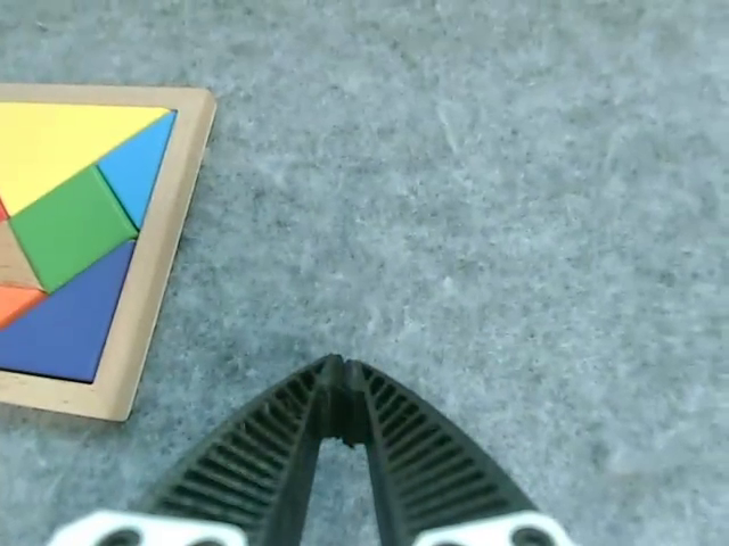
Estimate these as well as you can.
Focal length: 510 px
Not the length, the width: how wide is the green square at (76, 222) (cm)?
approximately 3.5 cm
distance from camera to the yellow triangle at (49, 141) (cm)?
approximately 19.3 cm
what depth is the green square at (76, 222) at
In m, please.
approximately 0.178 m
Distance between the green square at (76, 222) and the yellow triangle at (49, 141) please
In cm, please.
approximately 4.0 cm
